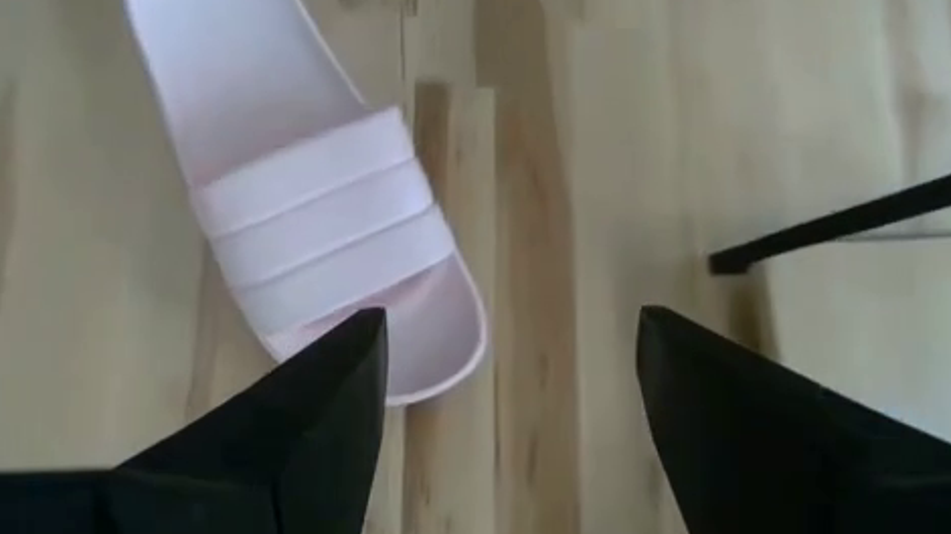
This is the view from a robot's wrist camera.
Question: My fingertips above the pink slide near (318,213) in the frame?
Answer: No.

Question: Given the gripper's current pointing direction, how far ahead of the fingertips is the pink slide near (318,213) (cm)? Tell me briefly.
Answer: About 16.1cm, forward only.

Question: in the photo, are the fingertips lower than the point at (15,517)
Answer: No.

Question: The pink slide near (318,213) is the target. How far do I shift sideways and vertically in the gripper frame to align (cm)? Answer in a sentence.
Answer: Move the gripper 6.9cm to the left and 3.7cm down.

